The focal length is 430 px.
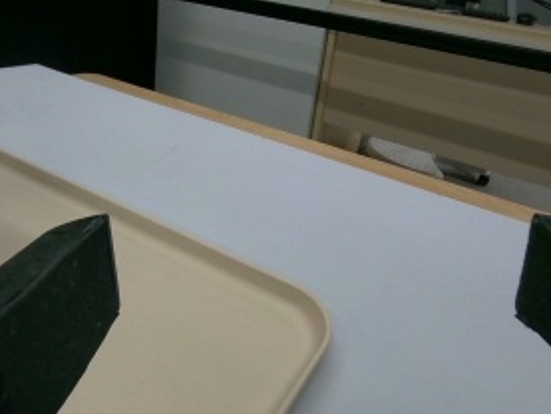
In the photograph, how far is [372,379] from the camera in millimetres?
207

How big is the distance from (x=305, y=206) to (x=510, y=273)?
0.519ft

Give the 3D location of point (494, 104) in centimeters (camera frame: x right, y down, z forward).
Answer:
(61.7, -28.9, 120.6)

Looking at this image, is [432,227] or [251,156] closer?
[432,227]

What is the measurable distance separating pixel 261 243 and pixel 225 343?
9.5cm

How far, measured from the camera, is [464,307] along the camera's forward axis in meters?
0.264

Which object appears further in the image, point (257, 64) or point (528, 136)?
point (257, 64)

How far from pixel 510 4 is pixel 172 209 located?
184.4cm

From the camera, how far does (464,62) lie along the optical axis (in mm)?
1203

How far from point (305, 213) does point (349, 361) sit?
5.78 inches

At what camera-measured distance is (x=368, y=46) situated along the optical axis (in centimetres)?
132.6

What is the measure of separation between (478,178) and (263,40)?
110.0cm

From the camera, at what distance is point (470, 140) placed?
4.190 feet

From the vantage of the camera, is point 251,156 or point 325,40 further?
point 325,40

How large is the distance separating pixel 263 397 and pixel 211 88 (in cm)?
159.4

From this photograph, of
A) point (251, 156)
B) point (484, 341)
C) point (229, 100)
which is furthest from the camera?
point (229, 100)

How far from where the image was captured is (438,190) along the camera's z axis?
1.445 ft

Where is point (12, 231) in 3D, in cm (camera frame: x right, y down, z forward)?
(-16.4, 1.6, 27.0)

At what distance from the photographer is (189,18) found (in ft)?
5.241

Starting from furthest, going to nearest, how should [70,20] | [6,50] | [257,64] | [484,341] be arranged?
[257,64] → [70,20] → [6,50] → [484,341]

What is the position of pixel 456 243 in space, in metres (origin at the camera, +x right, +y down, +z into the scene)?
(0.140, 0.028, 0.332)

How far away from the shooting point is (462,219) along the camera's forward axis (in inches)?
14.51

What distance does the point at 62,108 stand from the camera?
1.594ft
